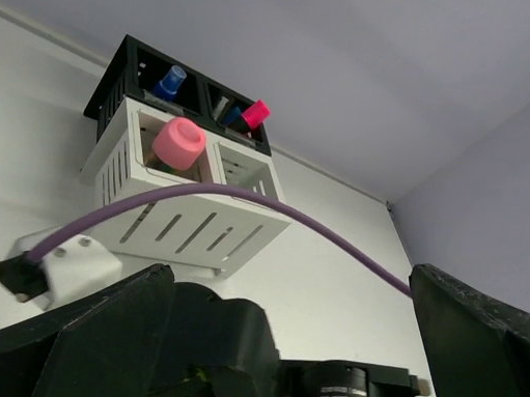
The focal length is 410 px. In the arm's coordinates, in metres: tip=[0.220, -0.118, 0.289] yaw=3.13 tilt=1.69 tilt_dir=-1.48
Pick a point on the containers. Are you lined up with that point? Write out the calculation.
Containers: at (194, 216)
Going straight down, the gripper lands at: (237, 314)
Offset right in the image: about 0.017 m (as if seen from straight overhead; perspective puts the point's pixel left of the landing spot)
Offset up in the image: about 0.208 m
Image right, in the arm's axes = (cos(yaw), sin(yaw)) = (cos(3.13), sin(3.13)) = (-1.000, 0.012)
Image up, in the arm's axes = (-sin(yaw), cos(yaw)) = (-0.012, -1.000)
Move = offset right * image right + offset up * image up = 0.017 * (-1.000, 0.012) + 0.208 * (-0.012, -1.000) = (-0.019, -0.208) m
New position = tip + move = (0.220, -0.118) + (-0.019, -0.208) = (0.201, -0.326) m
Distance to move = sqrt((-0.019)^2 + (-0.208)^2) = 0.209 m
Lined up (within 0.02 m)? 0.209 >= 0.02, so no
